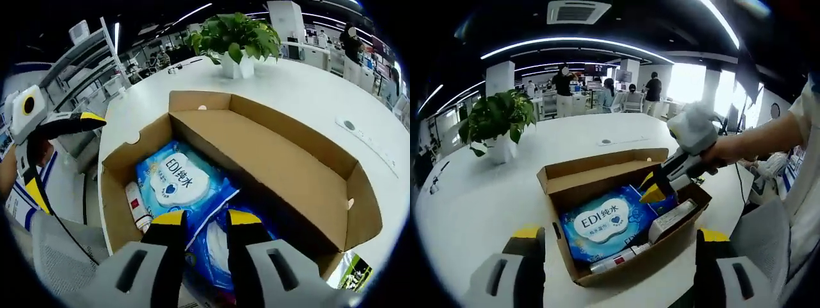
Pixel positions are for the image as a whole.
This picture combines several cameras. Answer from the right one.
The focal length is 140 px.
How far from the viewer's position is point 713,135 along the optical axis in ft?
0.57

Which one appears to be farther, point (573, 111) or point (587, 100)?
point (587, 100)

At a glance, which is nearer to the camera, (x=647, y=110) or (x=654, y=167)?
(x=654, y=167)

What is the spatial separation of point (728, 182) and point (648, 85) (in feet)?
10.72

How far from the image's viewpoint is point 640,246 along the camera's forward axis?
207 mm

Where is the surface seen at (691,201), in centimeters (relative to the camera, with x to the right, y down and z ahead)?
(15.2, 7.4, 25.9)

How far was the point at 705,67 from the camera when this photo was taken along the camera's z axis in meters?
2.96

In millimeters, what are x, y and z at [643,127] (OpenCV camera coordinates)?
(147, -265, 867)

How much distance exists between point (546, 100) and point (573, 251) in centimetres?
314.1

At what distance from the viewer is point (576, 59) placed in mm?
4392

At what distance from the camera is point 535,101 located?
2.28 m

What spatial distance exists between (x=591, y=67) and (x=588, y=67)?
0.06m

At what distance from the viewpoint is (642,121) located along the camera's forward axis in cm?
100.6

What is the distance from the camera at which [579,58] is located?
4389 mm

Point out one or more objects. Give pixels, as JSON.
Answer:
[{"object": "box", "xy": [604, 275]}]

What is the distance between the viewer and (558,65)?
4364 millimetres

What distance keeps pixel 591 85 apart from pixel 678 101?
10.450 feet
